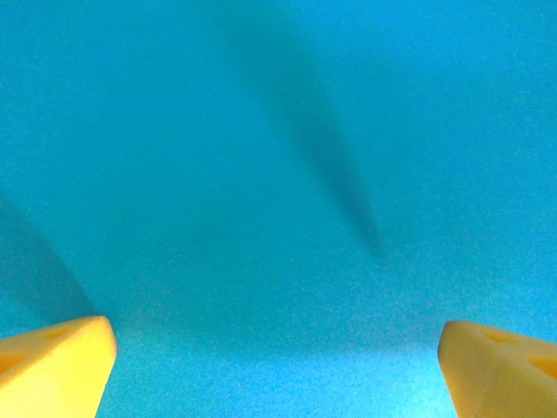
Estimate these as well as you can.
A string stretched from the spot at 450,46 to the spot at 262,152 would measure 5.6 cm.
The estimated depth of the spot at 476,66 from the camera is 8.9 cm.
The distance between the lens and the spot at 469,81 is 9.0 cm.
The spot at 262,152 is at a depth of 8.9 cm.
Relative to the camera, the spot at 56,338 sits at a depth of 7.9 cm.
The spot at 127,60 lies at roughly 8.3 cm from the camera.
